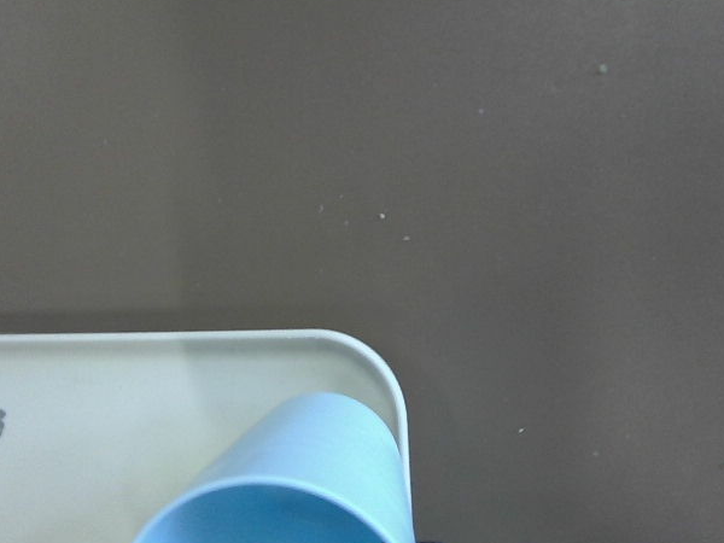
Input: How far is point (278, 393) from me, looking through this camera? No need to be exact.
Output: 23 centimetres.
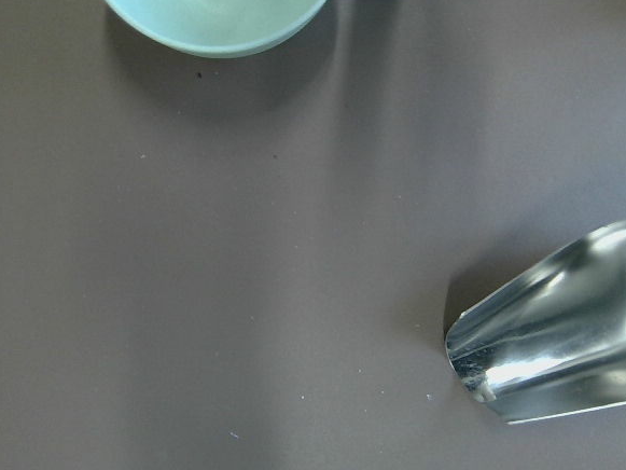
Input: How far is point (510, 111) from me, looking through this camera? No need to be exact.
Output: 30 centimetres.
